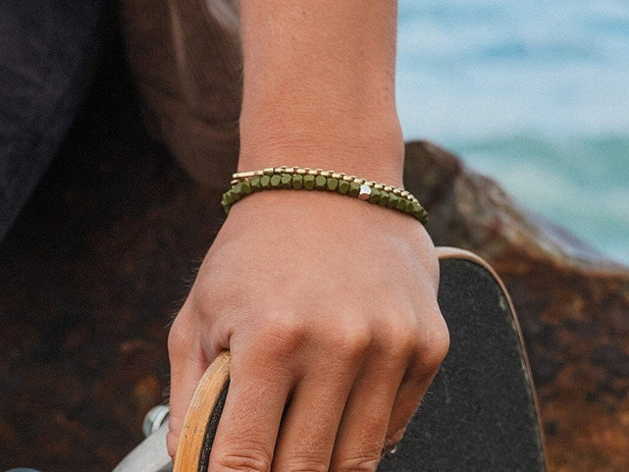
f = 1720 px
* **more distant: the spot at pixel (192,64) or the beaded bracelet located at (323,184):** spot at pixel (192,64)
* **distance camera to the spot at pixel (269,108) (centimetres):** 69.5
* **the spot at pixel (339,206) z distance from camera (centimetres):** 66.9
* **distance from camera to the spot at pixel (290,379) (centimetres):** 64.1
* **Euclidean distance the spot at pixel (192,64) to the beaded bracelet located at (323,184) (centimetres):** 24.3
